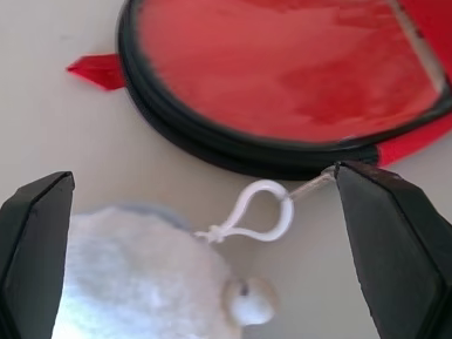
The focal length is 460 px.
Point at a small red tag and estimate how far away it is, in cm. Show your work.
Position in the image: (98, 69)
Opposite edges: (75, 74), (122, 71)
Apparent span = √((122 − 75)² + (74 − 71)²) = 47 px
Actual span ≈ 2.6 cm
Distance = focal length × actual span ÷ apparent span = 460 × 2.6 ÷ 47 = 25.4 cm
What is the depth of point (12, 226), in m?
0.09
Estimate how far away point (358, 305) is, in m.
0.19
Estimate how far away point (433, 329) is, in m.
0.08
